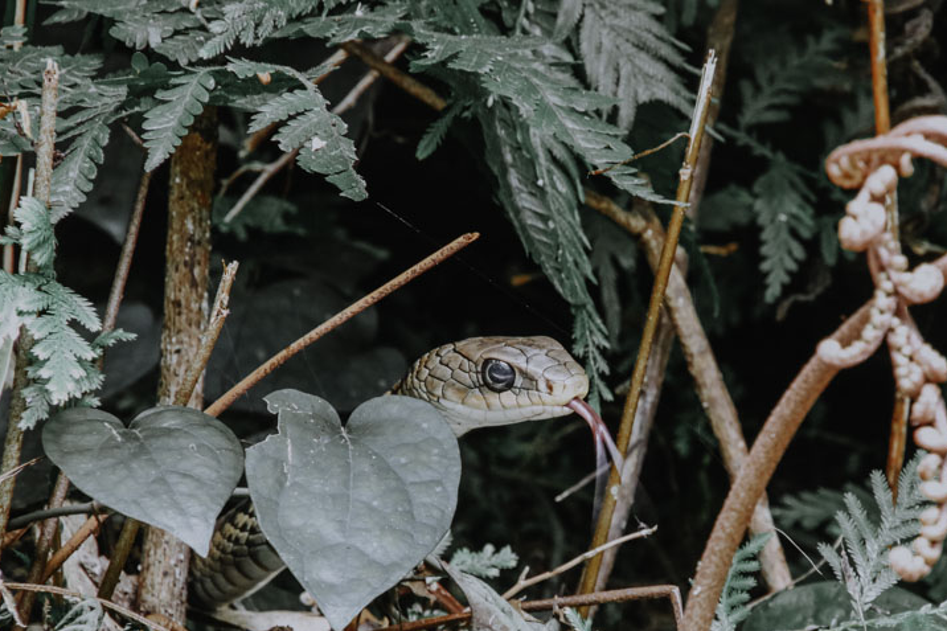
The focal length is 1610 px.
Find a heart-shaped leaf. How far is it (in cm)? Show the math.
Pixel: (353, 495)
Edge pixels: (316, 601), (390, 397)
Size in the image = √((390 - 316)² + (601 - 397)²) = 217 px
Physical size ≈ 4.5 cm
Distance from the camera = focal length · physical size / size in the image = 1610 · 4.5 / 217 = 33.4 cm
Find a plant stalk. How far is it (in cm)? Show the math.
Pixel: (652, 315)
Edge pixels: (585, 593), (712, 49)
Size in the image = √((712 - 585)² + (593 - 49)²) = 559 px
Physical size ≈ 13.7 cm
Distance from the camera = focal length · physical size / size in the image = 1610 · 13.7 / 559 = 39.5 cm
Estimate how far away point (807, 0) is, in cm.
59.4
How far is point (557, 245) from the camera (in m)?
0.410
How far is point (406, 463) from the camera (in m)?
0.342
